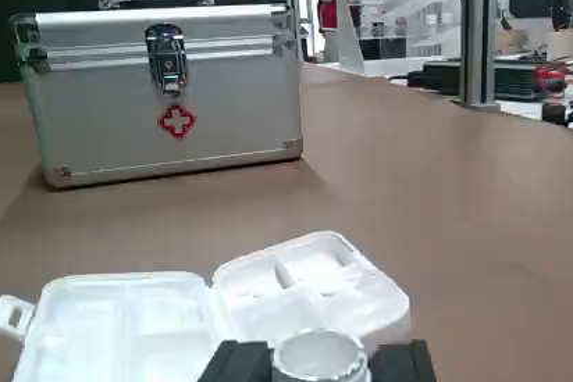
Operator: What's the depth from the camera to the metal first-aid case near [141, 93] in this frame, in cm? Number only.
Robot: 49.7
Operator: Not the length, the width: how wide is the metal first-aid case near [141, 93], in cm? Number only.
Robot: 15.4
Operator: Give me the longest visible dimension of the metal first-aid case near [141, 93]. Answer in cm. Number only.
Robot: 24.2
